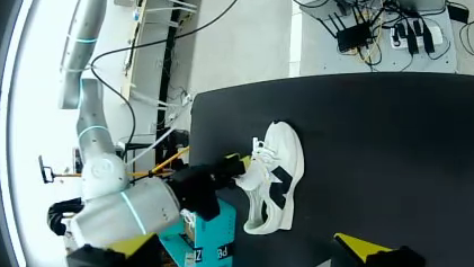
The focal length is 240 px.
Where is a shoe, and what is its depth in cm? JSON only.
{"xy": [274, 174], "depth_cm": 55.4}
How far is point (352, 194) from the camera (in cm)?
46.7
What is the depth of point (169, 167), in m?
2.97
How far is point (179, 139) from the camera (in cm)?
274.9
